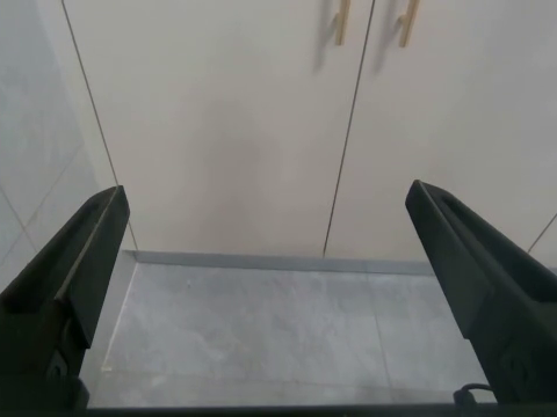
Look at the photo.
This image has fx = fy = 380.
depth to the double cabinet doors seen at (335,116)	0.591 metres
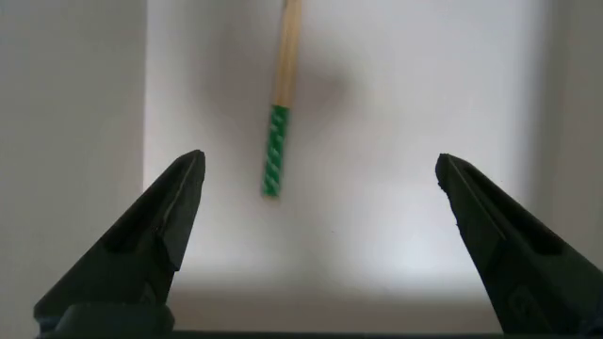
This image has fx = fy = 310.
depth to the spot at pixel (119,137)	0.219 metres
